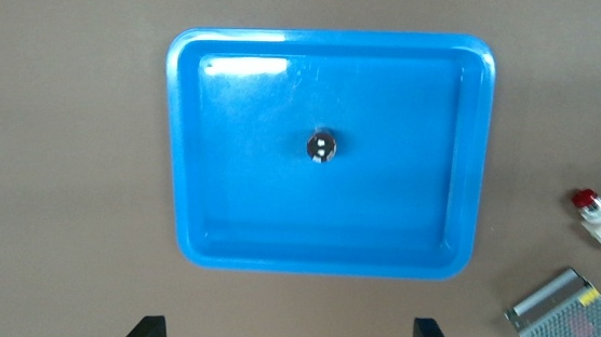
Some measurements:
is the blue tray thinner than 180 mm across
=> No
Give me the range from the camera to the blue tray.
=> 503 mm
